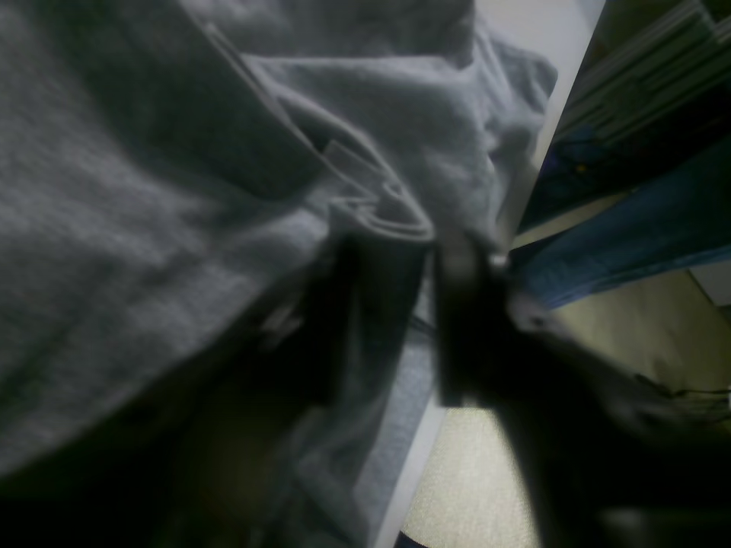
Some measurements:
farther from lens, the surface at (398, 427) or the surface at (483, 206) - the surface at (483, 206)
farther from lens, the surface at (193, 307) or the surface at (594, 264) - the surface at (594, 264)
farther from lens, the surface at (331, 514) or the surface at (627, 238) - the surface at (627, 238)
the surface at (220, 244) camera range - 0.147 meters
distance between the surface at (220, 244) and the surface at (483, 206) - 0.127 meters
